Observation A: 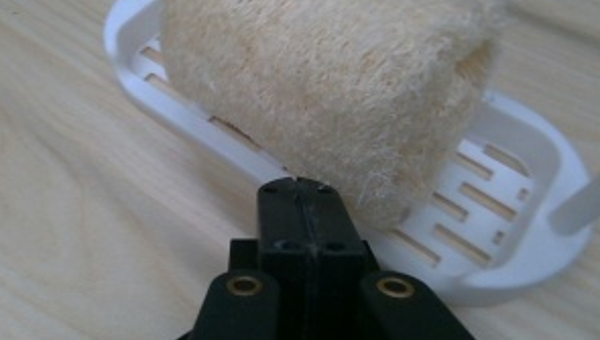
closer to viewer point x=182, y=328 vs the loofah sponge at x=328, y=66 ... loofah sponge at x=328, y=66
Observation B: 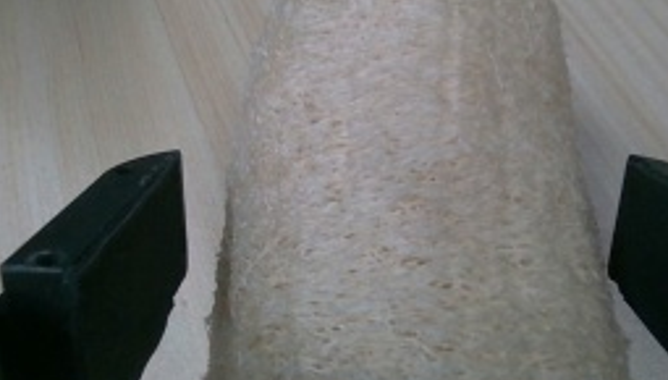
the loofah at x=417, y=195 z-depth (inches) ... 3
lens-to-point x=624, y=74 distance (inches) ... 6
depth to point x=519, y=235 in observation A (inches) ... 5
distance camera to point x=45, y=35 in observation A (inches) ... 7
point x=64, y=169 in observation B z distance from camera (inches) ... 6
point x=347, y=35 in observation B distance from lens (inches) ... 3
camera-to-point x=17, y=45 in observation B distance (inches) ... 7
